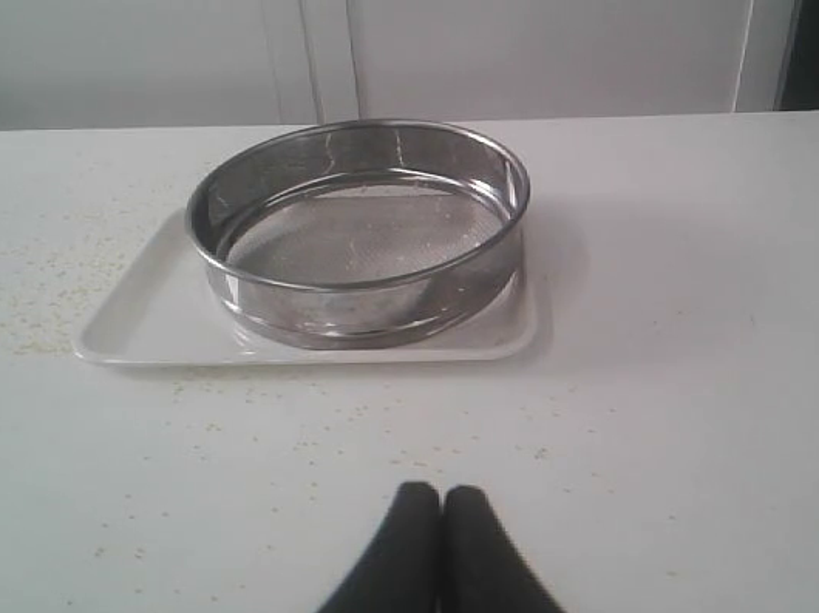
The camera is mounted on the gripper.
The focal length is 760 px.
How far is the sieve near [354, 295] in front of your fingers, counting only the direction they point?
The sieve near [354, 295]: 26.2 cm.
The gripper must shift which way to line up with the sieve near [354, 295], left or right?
Left!
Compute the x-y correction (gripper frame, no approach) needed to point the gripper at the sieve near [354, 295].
It's 4.0 cm left and 4.1 cm down in the gripper's frame.
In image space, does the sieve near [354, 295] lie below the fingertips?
No.
